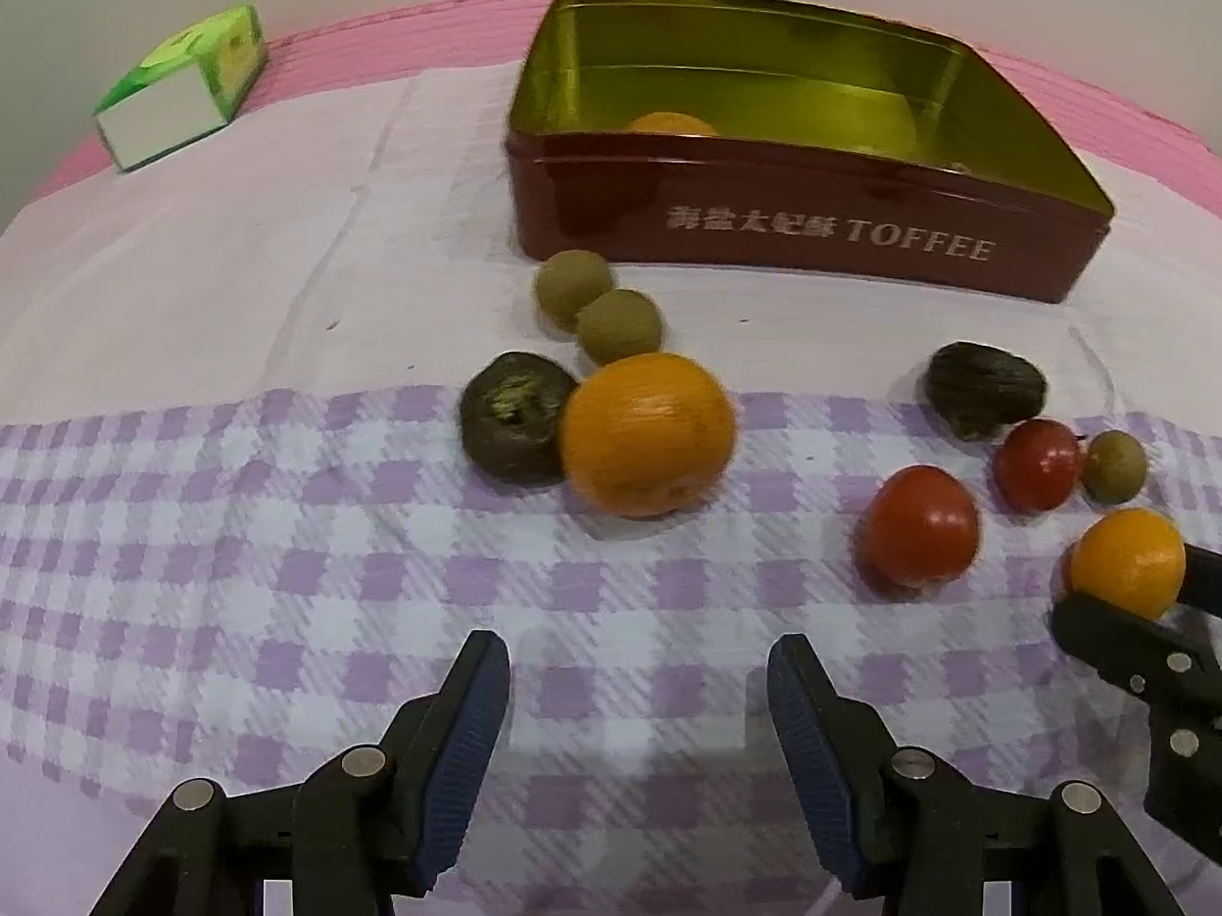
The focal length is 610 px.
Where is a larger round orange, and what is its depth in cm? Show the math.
Position in the image: (645, 432)
Edge pixels: (563, 463), (731, 407)
Size in pixels = √((731 - 563)² + (463 - 407)²) = 177 px
Actual size ≈ 4.0 cm
Distance = focal length · actual size / size in pixels = 610 · 4.0 / 177 = 13.8 cm
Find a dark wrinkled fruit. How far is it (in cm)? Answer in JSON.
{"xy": [510, 410], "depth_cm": 14.7}
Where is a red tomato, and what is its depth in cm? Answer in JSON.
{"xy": [917, 534], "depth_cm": 13.2}
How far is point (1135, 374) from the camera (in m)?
0.188
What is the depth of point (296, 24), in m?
0.341
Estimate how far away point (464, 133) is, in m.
0.244
